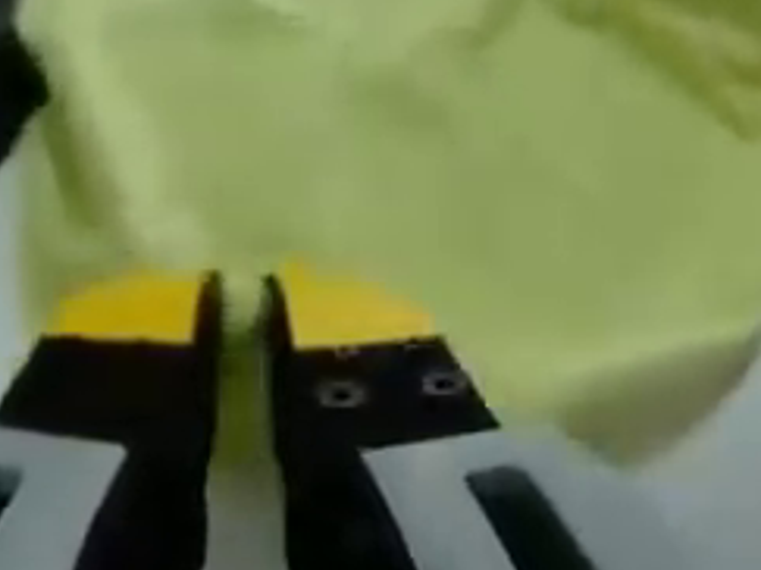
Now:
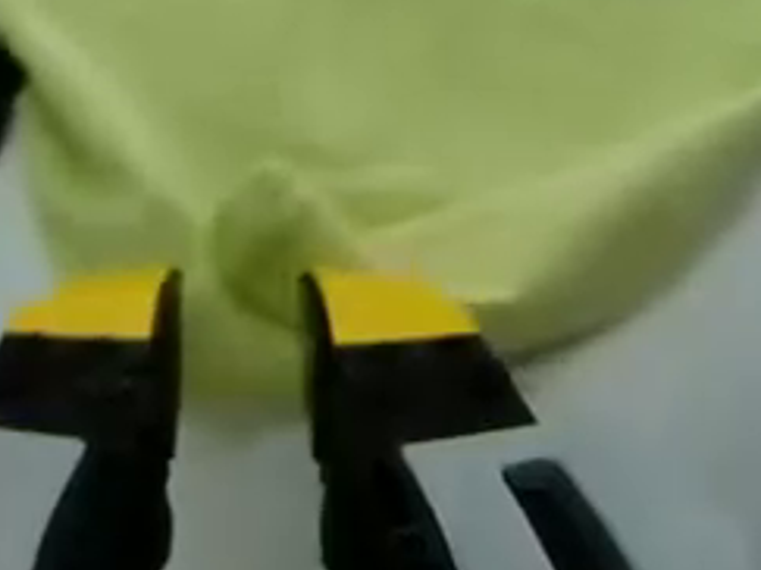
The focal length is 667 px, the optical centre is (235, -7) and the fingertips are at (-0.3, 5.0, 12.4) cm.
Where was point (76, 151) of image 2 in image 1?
[78, 190]
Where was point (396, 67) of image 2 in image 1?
[403, 201]
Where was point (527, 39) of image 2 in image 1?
[533, 212]
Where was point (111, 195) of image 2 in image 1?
[100, 244]
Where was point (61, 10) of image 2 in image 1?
[110, 44]
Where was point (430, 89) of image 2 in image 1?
[429, 233]
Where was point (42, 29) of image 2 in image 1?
[86, 57]
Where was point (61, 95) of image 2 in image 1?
[84, 129]
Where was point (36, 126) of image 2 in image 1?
[42, 152]
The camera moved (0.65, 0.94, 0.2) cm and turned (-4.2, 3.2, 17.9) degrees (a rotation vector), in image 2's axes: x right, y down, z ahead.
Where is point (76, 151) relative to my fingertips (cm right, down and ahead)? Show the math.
Same point in image 1: (78, 190)
Lens distortion: too large to triangulate
Depth by eye ~ 16.0 cm
Right of the camera ~ -4.0 cm
Down from the camera ~ 4.0 cm
Offset = (right, down, depth) - fingertips = (-4.0, 4.0, 16.0) - (-0.3, 5.0, 12.4) = (-3.7, -1.0, 3.6) cm
Is that point where the fingertips would close? no
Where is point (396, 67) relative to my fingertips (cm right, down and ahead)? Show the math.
Same point in image 1: (403, 201)
Lens distortion: too large to triangulate
Depth by eye ~ 17.7 cm
Right of the camera = (x - centre x) * depth / focal length = (396 - 235) * 17.7 / 667 = 4.3 cm
Down from the camera = (y - centre y) * depth / focal length = (67 - (-7)) * 17.7 / 667 = 2.0 cm
Offset = (right, down, depth) - fingertips = (4.3, 2.0, 17.7) - (-0.3, 5.0, 12.4) = (4.6, -3.0, 5.3) cm
Is that point where the fingertips would close? no
